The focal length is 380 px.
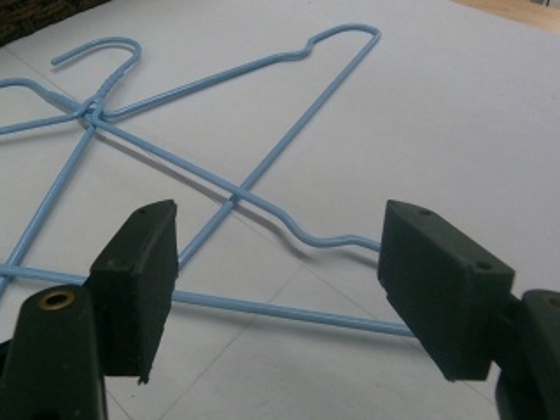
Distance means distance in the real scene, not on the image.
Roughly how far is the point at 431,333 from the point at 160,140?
7.29 inches

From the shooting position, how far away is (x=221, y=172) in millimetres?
209

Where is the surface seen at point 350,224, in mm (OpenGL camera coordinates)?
(34, -7, -193)

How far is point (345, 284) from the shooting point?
0.566 feet

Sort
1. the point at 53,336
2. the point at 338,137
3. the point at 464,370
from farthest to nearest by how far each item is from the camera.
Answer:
1. the point at 338,137
2. the point at 464,370
3. the point at 53,336

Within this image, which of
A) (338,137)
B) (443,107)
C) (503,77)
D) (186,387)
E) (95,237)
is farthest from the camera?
(503,77)

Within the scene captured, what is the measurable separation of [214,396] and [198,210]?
3.46 inches

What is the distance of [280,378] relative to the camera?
146 millimetres

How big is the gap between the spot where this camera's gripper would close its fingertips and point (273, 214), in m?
0.079

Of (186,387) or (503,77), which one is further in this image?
(503,77)

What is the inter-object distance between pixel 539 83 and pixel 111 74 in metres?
0.297

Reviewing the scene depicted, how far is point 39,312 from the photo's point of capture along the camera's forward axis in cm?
6.0

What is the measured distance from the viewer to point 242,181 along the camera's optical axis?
0.677 ft

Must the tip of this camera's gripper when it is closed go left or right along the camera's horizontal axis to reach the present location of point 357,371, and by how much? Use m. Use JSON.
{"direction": "right", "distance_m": 0.032}

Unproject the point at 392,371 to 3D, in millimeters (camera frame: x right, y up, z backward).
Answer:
(43, -63, -151)

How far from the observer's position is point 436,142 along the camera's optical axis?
0.234m

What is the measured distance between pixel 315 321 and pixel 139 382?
74mm

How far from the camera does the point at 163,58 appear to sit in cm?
27.3

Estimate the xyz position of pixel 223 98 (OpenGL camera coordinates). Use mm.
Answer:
(-38, 73, -248)

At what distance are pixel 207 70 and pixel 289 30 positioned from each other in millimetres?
83

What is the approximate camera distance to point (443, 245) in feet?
0.262

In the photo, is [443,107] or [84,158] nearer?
[84,158]

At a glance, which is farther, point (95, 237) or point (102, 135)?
point (102, 135)

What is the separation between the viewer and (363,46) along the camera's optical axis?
29.5 cm

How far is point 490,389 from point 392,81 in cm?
19.7

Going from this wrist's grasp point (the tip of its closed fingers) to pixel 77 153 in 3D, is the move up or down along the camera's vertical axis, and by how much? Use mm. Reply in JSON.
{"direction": "up", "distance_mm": 39}

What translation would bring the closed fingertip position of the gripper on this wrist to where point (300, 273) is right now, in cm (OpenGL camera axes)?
(1.1, -2.3, -6.1)
